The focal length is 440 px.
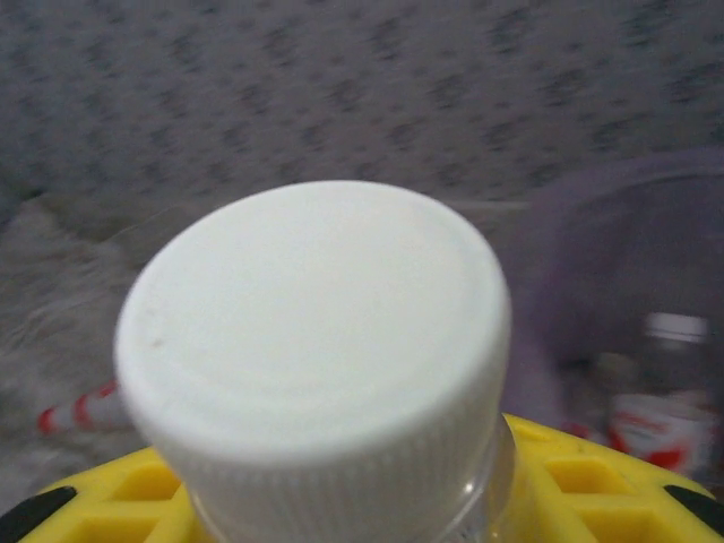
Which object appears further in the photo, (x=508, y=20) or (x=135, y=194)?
(x=135, y=194)

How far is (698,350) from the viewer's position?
1.090ft

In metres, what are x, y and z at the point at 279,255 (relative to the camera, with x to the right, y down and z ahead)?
(-0.012, -0.002, 0.064)

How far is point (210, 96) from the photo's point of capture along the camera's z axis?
1.782 feet

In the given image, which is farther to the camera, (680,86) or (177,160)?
(177,160)

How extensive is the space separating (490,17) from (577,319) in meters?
0.280

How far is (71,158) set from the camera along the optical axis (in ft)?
2.329

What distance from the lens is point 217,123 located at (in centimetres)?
58.2

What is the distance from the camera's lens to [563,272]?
260 mm

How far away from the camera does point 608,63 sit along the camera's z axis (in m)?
0.416

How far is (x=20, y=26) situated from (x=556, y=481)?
682mm

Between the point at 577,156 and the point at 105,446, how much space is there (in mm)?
661

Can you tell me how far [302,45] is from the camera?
0.459 m

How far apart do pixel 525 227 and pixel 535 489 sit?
0.575 feet

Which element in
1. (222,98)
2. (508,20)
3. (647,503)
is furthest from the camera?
(222,98)

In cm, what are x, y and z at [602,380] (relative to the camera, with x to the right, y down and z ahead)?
(23.1, 10.5, 42.4)

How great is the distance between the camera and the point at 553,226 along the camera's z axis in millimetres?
218

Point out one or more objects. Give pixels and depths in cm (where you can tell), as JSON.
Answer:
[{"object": "blurred red-labelled bottle", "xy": [668, 396]}, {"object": "white ribbed cap", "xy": [317, 328], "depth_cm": 5.5}]
